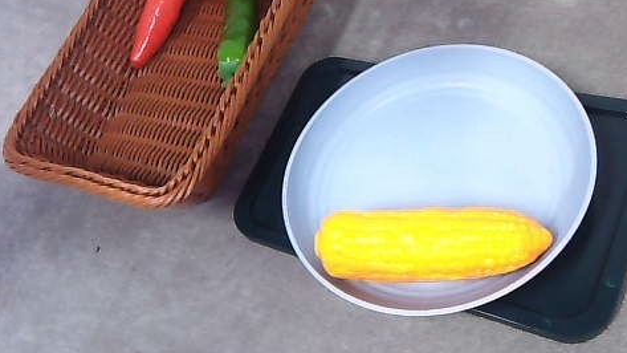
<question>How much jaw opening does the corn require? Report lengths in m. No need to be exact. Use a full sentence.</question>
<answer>The corn measures 0.04 m across.</answer>
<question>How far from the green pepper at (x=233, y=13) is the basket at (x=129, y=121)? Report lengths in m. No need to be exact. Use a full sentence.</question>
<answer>The 3D distance between the basket and the green pepper comes to 0.13 m.</answer>
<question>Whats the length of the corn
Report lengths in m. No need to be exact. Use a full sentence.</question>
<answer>At its longest, the corn measures roughly 0.14 m.</answer>
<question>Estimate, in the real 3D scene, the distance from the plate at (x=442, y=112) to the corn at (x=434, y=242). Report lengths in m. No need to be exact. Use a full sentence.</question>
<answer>The vector from the plate to the corn has a length of 0.13 m.</answer>
